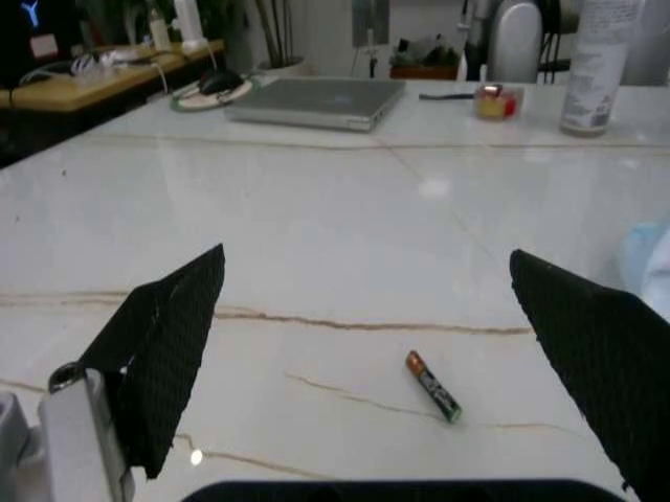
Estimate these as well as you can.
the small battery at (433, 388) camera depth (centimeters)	21.4
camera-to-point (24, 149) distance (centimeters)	169.2
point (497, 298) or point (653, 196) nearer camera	point (497, 298)
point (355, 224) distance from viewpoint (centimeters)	36.2
